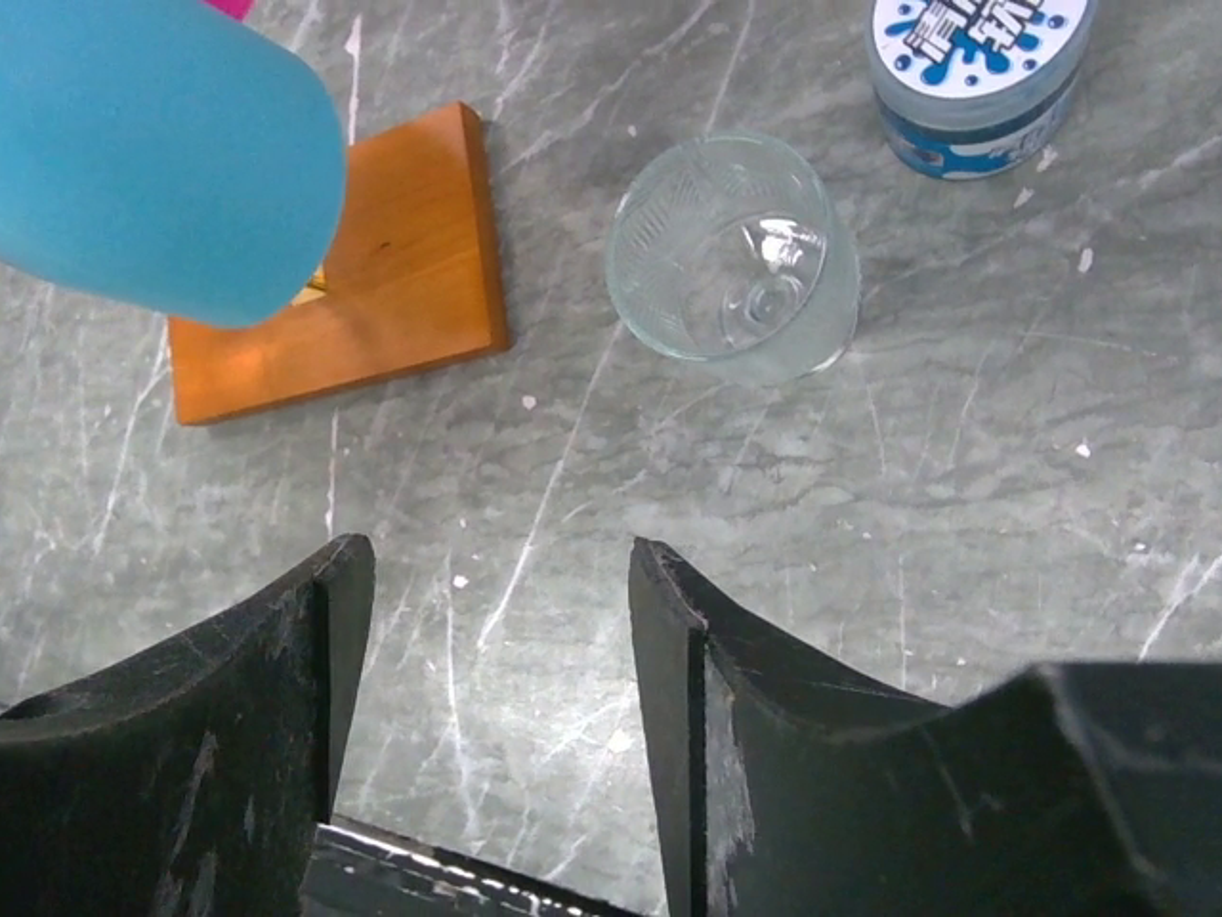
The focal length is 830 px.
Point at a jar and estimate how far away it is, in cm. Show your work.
Position in the image: (974, 58)
Endpoints: (875, 89), (1074, 89)
Size in the image = 1074 - 875 = 199 px
True size ≈ 5.9 cm
Depth = focal length × true size / size in the image = 830 × 5.9 / 199 = 24.6 cm
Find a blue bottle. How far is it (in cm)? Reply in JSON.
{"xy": [109, 134], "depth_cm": 17.0}
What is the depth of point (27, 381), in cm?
57.5
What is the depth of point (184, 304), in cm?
21.6
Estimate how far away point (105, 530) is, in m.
0.532
